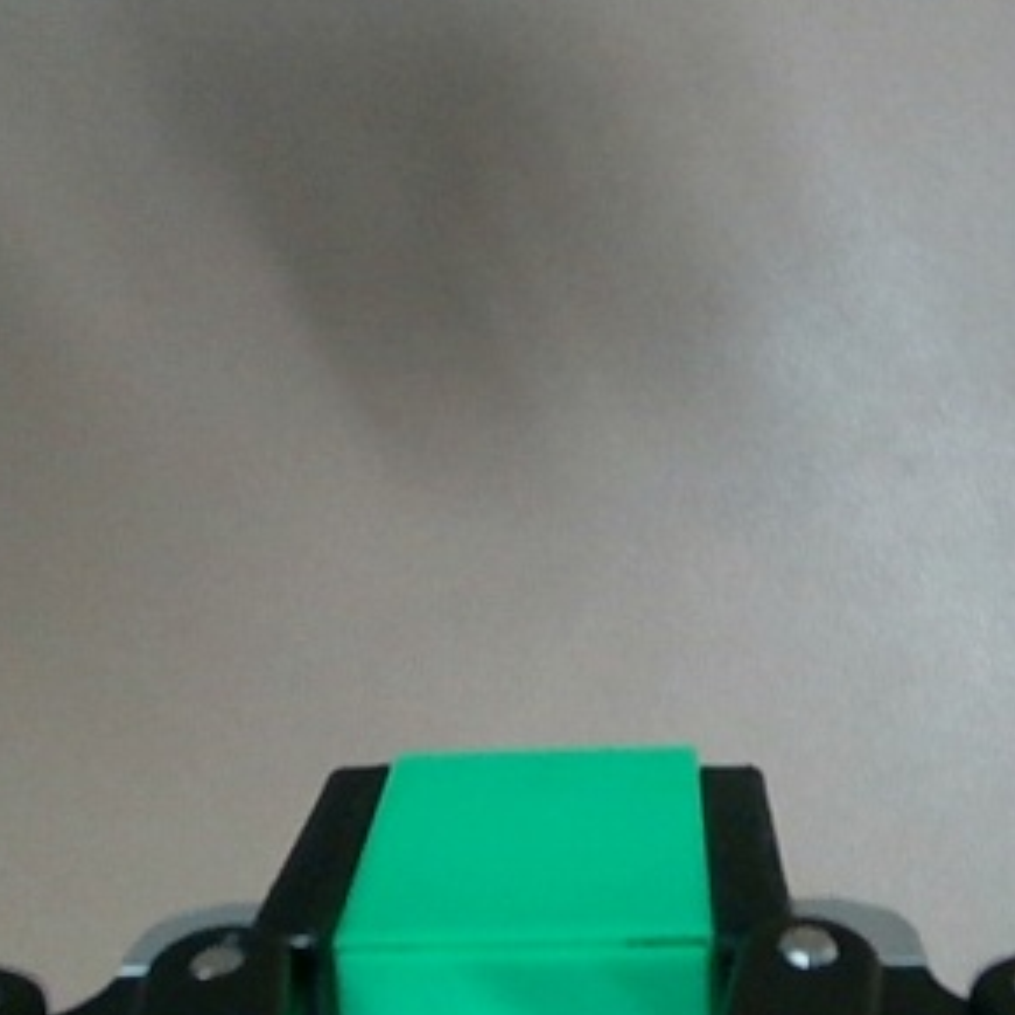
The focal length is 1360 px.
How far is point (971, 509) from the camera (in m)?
0.31
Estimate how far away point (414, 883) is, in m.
0.13
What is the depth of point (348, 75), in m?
0.31
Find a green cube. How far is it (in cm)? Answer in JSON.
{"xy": [530, 908], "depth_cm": 12.2}
